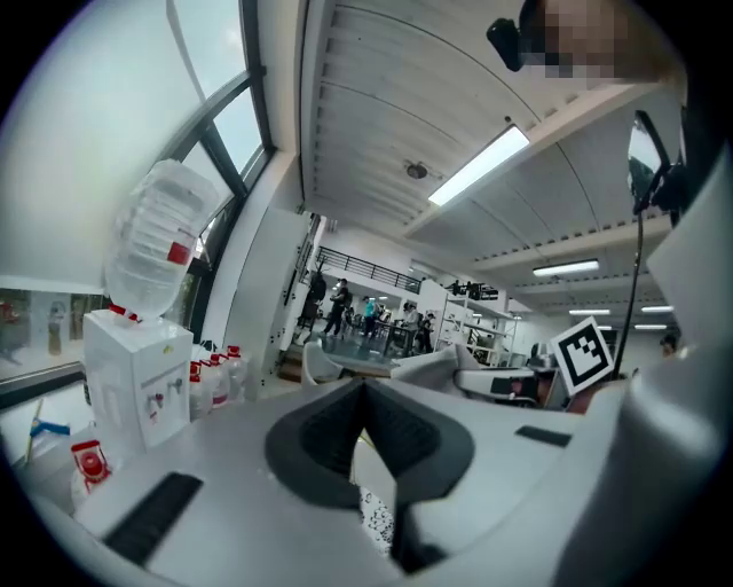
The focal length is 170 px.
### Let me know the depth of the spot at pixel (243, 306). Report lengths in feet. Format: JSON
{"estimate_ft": 5.1}

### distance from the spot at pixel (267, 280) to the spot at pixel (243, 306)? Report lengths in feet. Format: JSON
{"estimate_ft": 1.2}

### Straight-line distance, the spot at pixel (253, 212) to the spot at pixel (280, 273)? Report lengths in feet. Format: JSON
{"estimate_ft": 2.4}

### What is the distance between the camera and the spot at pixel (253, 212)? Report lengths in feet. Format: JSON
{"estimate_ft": 5.0}

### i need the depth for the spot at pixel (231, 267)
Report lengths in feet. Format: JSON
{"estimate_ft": 4.9}

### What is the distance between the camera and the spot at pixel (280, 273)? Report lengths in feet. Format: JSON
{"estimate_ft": 5.5}

